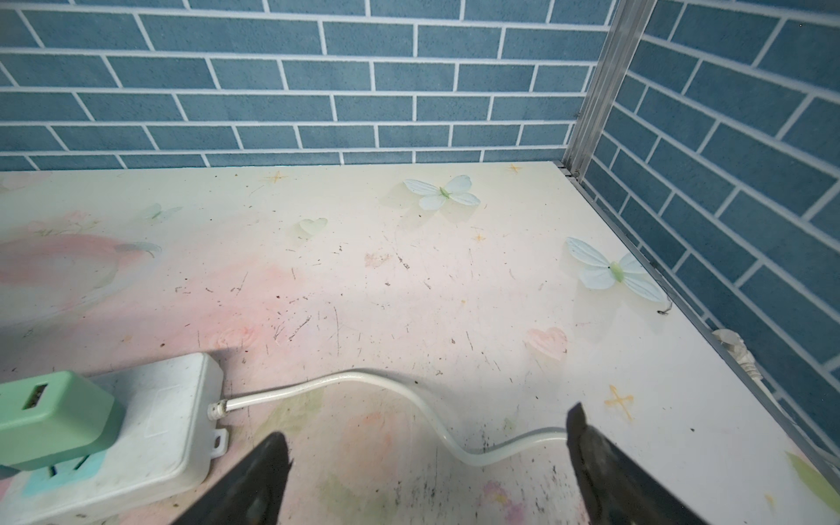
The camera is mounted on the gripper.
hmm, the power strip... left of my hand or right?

Left

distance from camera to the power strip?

6.8 inches

